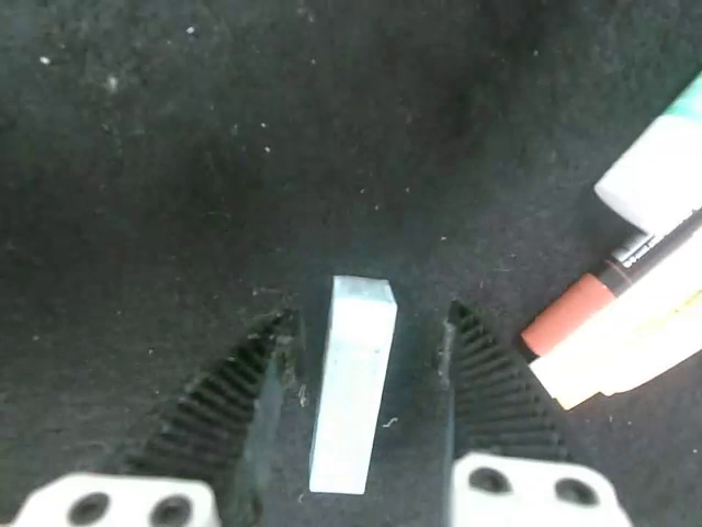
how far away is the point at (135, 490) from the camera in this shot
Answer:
roughly 7.4 centimeters
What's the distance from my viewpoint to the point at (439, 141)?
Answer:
roughly 12.5 centimeters
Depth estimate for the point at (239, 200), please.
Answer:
roughly 12.5 centimeters
